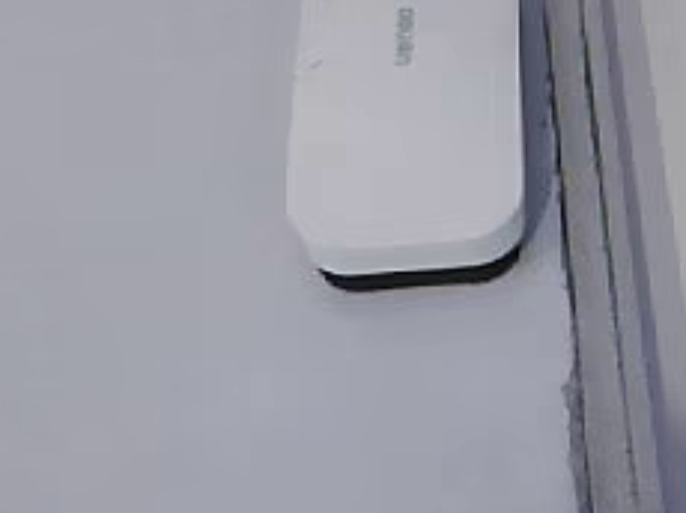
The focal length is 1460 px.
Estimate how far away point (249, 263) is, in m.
0.400
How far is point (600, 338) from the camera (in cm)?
37.0
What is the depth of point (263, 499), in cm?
35.6
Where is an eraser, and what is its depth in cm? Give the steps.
Location: (410, 93)
Edge pixels: (293, 92), (523, 92)
Size in the image = 523 - 293 = 230 px
Actual size ≈ 6.4 cm
Distance from the camera = focal length * actual size / size in the image = 1460 * 6.4 / 230 = 40.6 cm
